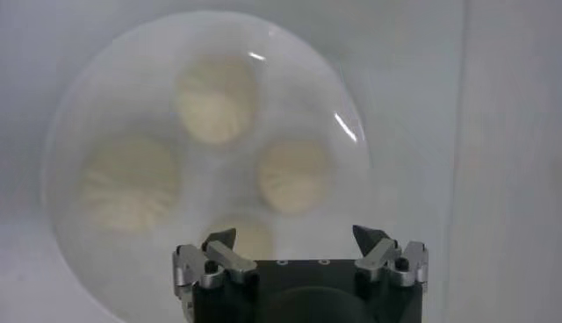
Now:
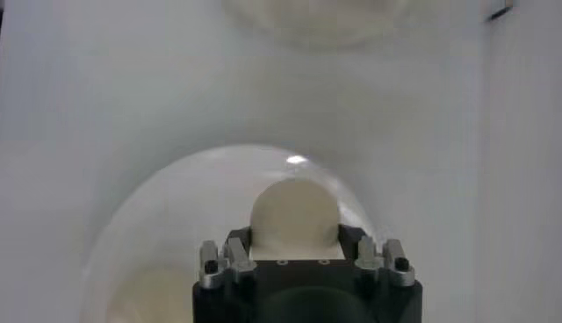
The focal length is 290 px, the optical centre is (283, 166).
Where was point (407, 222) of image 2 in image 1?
[395, 130]
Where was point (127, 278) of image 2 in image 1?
[102, 147]
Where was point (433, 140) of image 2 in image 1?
[421, 53]
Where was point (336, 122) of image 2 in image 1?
[331, 17]
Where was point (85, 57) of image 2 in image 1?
out of view
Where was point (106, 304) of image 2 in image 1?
[76, 172]
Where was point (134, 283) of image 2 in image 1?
[110, 154]
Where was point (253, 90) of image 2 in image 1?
out of view
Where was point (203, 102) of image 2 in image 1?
out of view
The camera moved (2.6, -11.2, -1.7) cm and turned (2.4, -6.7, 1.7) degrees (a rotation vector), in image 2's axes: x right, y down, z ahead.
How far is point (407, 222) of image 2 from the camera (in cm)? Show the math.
Same point in image 1: (395, 130)
Lens distortion: small
Corrected for the turn = (395, 130) rotated by (-2.4, 6.7, -1.7) degrees = (434, 137)
Parallax in y = 137 - 222 = -85 px
Pixels from centre = 137 - 166 = -29 px
Depth = (focal length × move down - pixels from centre × move ahead) / parallax = (290 × (-11.2) - (-29) × (-1.7)) / (-85) = (-3248 - 49.3) / (-85) = -3297.3 / (-85) = 38.8 cm
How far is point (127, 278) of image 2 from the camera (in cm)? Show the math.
Same point in image 1: (102, 147)
Lens distortion: small
Corrected for the turn = (102, 147) rotated by (-2.4, 6.7, -1.7) degrees = (146, 165)
Parallax in y = 165 - 278 = -113 px
Pixels from centre = 165 - 166 = -1 px
Depth = (focal length × move down - pixels from centre × move ahead) / parallax = (290 × (-11.2) - (-1) × (-1.7)) / (-113) = (-3248 - 1.7) / (-113) = -3249.7 / (-113) = 28.8 cm
